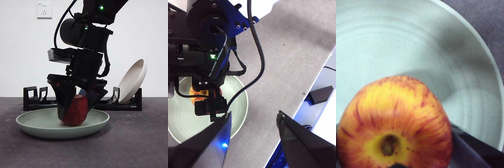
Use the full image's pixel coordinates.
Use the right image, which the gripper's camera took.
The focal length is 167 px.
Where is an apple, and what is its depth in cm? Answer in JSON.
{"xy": [394, 126], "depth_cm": 8.2}
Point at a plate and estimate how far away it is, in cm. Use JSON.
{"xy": [366, 48], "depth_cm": 14.9}
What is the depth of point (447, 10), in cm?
12.6
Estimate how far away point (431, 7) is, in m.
0.130
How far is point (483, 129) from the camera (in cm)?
14.3
